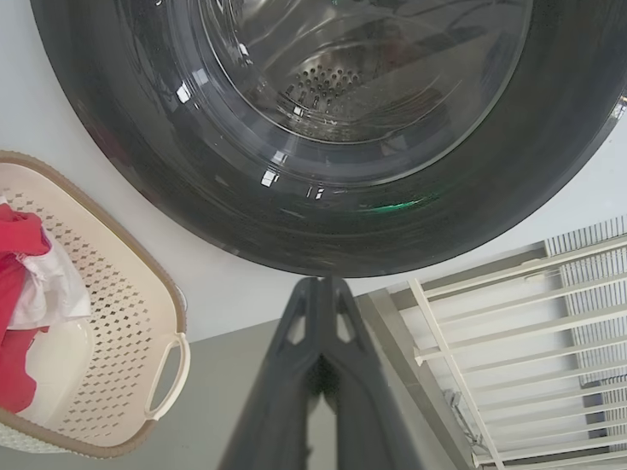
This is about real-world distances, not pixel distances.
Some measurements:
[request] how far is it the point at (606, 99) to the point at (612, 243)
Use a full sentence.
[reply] A string stretched from the point at (606, 99) to the point at (612, 243) would measure 1362 mm.
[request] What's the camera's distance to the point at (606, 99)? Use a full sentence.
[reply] Relative to the camera, the point at (606, 99) sits at a depth of 323 mm.
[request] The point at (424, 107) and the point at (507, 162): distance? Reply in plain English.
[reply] Straight-line distance, the point at (424, 107) to the point at (507, 162): 95 mm.
